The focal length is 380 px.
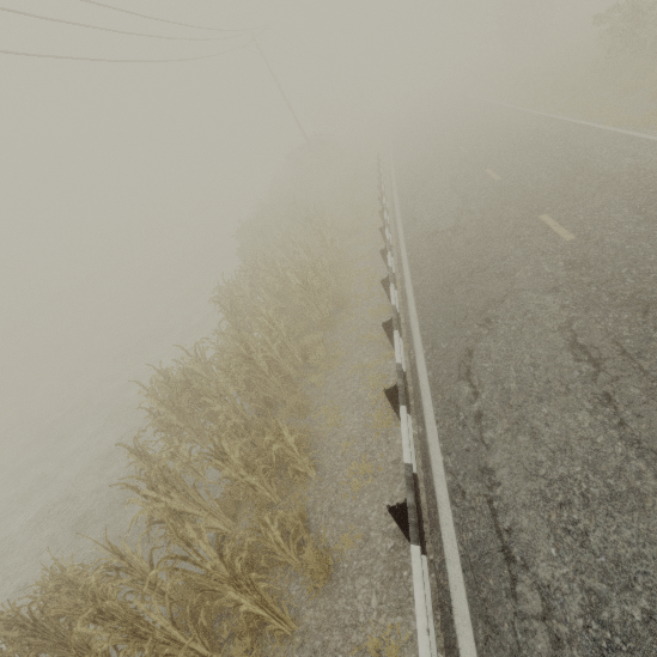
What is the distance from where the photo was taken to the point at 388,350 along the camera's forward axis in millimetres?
8598

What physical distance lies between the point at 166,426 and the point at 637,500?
27.6ft

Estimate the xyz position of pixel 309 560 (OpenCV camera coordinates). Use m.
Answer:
(-0.24, 2.92, 4.82)

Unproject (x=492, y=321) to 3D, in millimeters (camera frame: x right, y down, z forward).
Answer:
(3150, -142, 7393)

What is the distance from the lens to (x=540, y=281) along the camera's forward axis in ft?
25.0

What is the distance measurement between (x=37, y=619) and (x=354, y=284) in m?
10.3

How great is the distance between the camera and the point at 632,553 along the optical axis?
368 centimetres

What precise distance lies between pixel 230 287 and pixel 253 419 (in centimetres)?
589

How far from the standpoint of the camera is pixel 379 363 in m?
8.39

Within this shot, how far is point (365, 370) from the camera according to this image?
845 centimetres

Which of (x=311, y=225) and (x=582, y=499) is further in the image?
(x=311, y=225)

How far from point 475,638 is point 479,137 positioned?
20.9 meters

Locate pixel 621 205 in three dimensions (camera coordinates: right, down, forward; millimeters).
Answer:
(6432, -2710, 8454)

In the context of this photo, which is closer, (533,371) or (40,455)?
(533,371)

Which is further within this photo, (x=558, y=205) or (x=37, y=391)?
(x=37, y=391)

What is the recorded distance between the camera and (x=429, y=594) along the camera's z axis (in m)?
3.70

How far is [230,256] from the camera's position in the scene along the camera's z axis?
27962 mm

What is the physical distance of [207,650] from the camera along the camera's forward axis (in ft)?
16.1

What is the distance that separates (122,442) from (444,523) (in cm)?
1060

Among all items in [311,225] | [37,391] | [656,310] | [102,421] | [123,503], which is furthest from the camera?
[37,391]

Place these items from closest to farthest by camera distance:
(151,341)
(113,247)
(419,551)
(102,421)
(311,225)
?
(419,551) < (102,421) < (311,225) < (151,341) < (113,247)
